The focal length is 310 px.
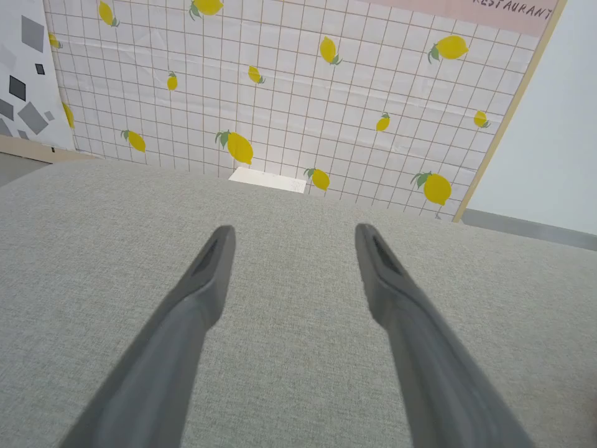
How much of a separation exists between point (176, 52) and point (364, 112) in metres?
0.475

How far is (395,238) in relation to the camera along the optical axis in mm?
340

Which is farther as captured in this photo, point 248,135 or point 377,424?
point 248,135

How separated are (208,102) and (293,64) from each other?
0.240m

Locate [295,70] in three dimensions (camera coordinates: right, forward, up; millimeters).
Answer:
(-7, 704, 360)

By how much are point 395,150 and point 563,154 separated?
535 mm

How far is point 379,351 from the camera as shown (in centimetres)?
21.5

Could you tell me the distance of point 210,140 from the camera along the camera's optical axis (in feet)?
2.698

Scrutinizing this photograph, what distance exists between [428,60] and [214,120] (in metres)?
0.528

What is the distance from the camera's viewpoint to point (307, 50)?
2.224 feet

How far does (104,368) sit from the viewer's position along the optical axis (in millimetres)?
175

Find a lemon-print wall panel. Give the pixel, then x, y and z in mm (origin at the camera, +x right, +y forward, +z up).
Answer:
(290, 93), at (-21, 734, 318)

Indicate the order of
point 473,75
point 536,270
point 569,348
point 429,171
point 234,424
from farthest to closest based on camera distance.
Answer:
point 429,171
point 473,75
point 536,270
point 569,348
point 234,424

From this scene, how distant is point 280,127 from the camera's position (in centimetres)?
78.2

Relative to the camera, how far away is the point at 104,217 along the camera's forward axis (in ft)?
0.936

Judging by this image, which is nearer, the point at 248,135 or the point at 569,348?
the point at 569,348

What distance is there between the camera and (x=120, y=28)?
0.689 meters

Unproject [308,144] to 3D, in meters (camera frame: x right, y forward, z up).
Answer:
(0.024, 0.796, 0.210)
